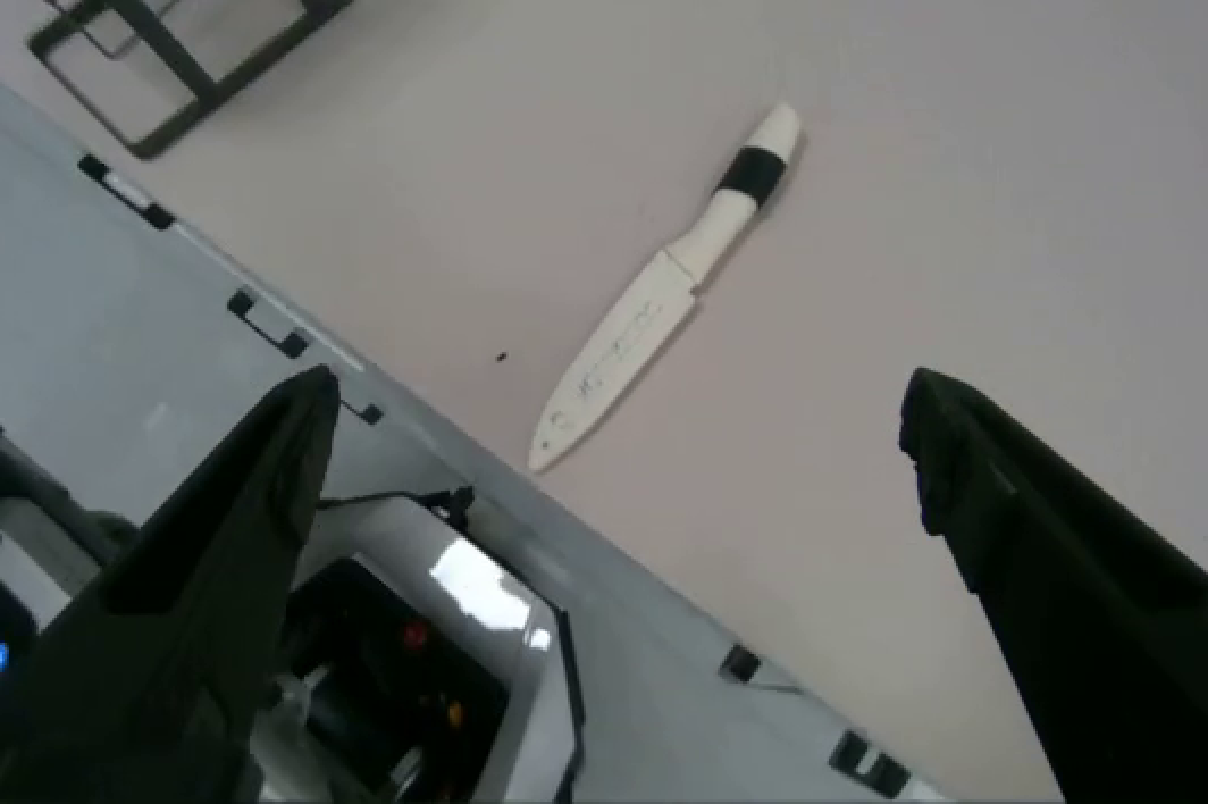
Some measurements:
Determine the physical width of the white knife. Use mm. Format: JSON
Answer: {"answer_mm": 24}
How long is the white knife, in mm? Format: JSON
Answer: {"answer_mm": 178}
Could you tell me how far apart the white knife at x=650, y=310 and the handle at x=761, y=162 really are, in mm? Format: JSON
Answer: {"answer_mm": 75}
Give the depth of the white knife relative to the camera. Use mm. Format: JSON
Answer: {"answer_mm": 297}
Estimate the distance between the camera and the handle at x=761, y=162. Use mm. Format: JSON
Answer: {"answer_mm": 297}
